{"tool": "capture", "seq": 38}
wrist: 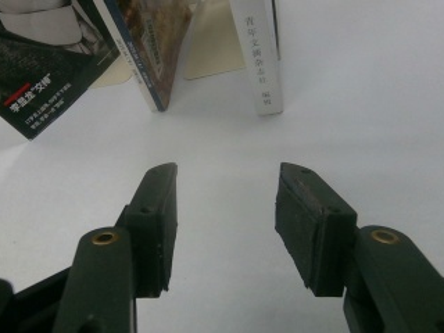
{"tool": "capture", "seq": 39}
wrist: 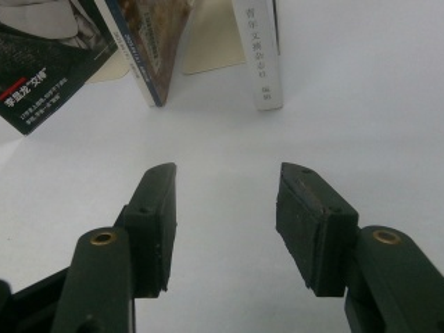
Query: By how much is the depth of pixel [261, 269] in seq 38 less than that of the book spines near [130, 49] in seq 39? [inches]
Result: 2.0 inches
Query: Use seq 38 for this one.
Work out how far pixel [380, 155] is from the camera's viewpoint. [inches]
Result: 6.7 inches
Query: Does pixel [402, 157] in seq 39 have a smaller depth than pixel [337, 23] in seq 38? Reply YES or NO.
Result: YES
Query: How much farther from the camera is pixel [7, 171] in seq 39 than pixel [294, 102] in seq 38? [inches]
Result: 2.0 inches
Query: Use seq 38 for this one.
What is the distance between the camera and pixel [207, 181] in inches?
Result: 7.6 inches
